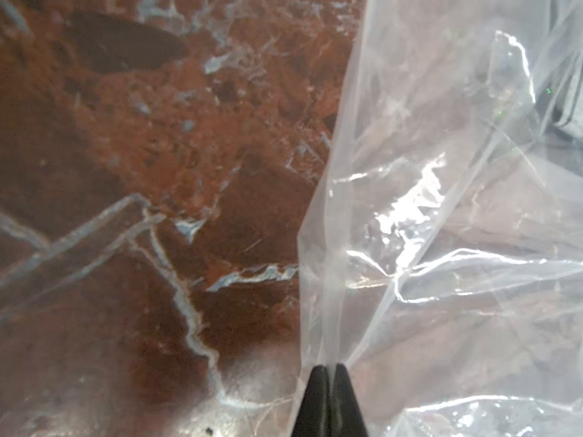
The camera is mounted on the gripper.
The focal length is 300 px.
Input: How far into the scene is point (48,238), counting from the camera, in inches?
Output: Roughly 3.5 inches from the viewpoint.
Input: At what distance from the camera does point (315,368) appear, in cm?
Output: That's 9.2 centimeters.
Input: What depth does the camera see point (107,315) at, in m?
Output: About 0.095 meters from the camera.
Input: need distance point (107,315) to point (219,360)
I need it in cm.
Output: Somewhere around 3.5 centimeters.
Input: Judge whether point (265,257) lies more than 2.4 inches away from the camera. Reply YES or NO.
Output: YES
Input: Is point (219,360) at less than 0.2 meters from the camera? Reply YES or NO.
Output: YES
